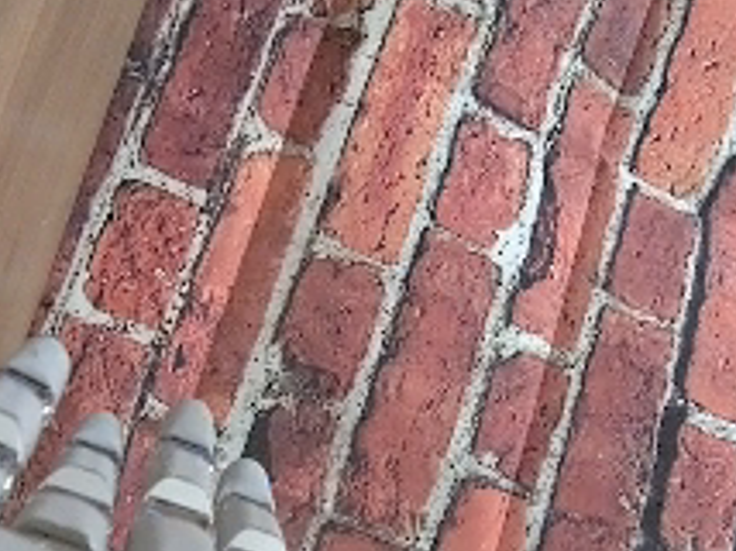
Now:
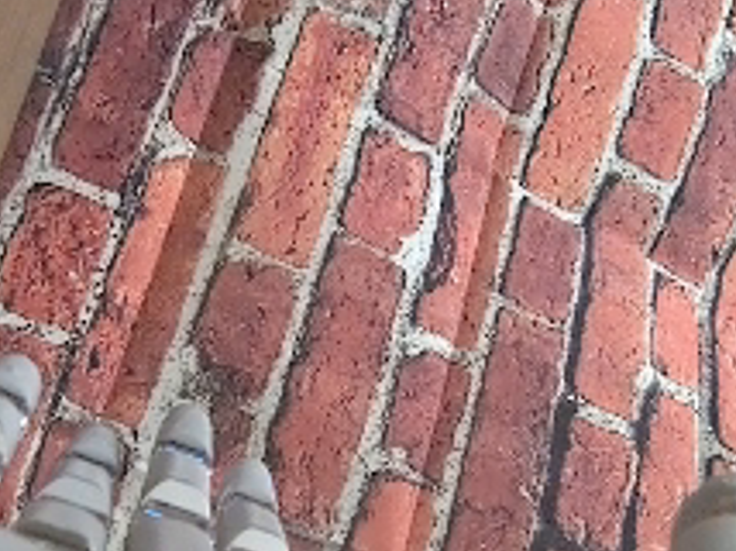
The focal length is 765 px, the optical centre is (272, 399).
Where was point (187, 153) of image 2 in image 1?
[275, 146]
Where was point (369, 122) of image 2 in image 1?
[465, 109]
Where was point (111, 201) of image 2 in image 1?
[198, 197]
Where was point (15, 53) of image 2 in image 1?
[104, 48]
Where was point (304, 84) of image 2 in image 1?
[397, 71]
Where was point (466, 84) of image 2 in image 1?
[571, 64]
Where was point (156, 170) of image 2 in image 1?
[243, 165]
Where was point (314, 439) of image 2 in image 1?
[401, 441]
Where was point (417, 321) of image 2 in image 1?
[513, 320]
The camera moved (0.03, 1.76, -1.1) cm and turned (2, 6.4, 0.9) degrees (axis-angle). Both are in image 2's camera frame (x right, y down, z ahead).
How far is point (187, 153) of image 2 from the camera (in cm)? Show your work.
In image 1: (275, 146)
Lens distortion: small, but non-square pixels can throw off triangulation
Estimated depth ≈ 52.3 cm
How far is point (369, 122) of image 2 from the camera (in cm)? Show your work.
In image 1: (465, 109)
Lens distortion: small, but non-square pixels can throw off triangulation
Estimated depth ≈ 55.3 cm
